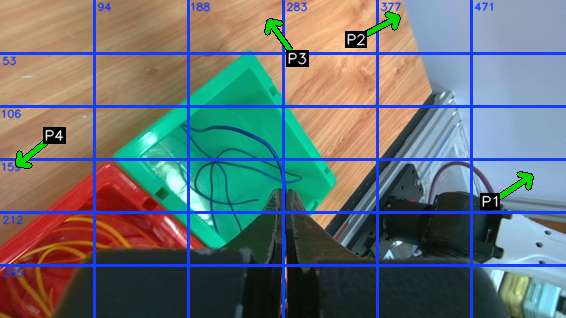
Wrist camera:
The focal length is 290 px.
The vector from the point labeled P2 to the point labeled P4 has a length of 50.5 cm.
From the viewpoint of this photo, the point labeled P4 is 19.4 cm away.
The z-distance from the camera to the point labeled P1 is 58.7 cm.
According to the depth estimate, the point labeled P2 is 45.8 cm from the camera.
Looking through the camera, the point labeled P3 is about 31.2 cm away.
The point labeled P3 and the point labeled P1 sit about 61.8 cm from each other.
